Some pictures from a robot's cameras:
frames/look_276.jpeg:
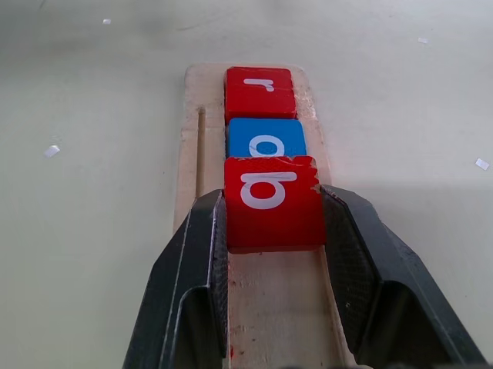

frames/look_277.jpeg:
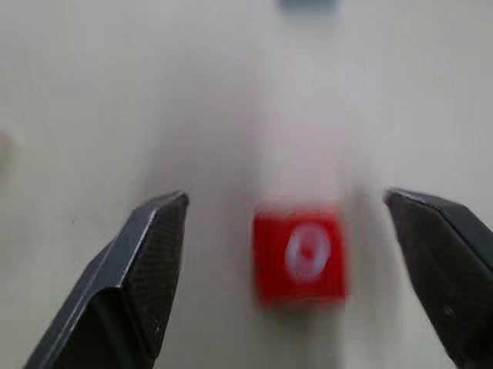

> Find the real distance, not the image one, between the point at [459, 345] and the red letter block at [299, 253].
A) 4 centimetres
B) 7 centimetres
A)
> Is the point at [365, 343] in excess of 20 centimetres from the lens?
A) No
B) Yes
A)
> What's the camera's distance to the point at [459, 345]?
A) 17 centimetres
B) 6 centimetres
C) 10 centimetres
B)
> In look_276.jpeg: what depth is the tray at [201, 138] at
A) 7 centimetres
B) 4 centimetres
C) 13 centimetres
C)
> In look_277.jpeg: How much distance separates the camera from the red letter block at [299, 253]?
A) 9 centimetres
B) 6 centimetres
A)
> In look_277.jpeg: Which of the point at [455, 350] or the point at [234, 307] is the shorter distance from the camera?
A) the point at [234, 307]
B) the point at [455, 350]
B)
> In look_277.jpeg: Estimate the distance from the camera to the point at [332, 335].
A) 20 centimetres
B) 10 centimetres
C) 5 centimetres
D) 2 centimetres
B)
